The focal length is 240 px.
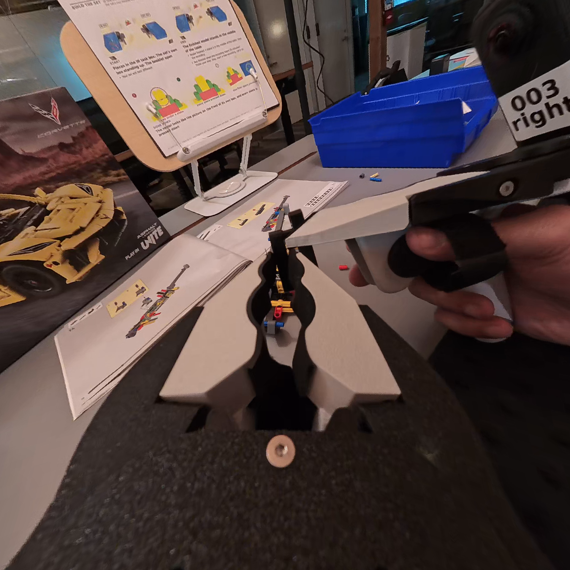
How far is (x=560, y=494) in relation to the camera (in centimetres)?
11.5

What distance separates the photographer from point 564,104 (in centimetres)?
12.3

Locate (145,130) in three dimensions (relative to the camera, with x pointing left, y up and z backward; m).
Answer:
(0.246, 0.272, -0.421)

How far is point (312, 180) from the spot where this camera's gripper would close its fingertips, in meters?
0.44

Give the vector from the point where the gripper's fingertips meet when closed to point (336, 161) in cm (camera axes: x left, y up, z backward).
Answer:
(-11.6, 26.4, -38.4)

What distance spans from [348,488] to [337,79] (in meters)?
6.44

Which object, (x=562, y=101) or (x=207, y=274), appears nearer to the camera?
(x=562, y=101)

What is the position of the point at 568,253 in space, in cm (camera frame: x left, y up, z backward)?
(-13.7, 1.5, -11.5)

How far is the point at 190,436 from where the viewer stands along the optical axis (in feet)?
0.17

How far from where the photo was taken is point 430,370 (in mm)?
71

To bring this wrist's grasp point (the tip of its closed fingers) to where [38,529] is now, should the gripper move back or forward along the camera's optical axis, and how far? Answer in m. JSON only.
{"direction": "back", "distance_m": 0.110}

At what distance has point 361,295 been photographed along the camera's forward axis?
0.26 meters

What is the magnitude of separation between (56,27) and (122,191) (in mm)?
4336

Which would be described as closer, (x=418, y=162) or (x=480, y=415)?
(x=480, y=415)

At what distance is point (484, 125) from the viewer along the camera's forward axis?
16.69 inches

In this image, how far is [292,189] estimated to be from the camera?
0.52 meters

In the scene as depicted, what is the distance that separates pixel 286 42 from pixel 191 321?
5546mm

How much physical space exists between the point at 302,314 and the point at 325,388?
0.04 metres

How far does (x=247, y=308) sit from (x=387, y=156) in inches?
19.38

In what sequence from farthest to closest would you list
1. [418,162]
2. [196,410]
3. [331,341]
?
[418,162], [331,341], [196,410]

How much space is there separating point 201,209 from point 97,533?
2.014ft

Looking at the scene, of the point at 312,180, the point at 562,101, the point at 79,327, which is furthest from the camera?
the point at 312,180

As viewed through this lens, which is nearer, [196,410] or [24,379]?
[196,410]

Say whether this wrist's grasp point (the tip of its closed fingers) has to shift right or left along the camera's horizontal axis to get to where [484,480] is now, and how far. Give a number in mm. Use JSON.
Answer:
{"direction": "right", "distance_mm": 41}

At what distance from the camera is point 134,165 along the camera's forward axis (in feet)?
4.86

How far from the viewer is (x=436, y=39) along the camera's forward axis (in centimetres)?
442.0

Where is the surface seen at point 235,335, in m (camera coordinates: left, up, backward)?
(0.017, -0.017, -0.083)
